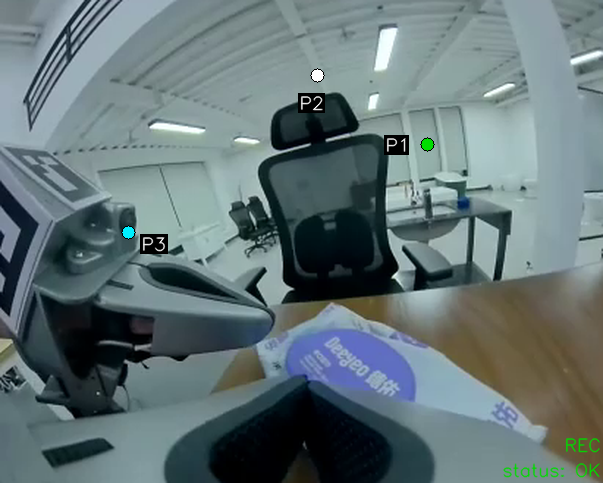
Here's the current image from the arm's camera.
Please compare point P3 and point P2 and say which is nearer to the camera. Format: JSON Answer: {"value": "point P3"}
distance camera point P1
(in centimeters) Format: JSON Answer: {"value_cm": 518}
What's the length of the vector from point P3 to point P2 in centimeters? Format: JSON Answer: {"value_cm": 373}
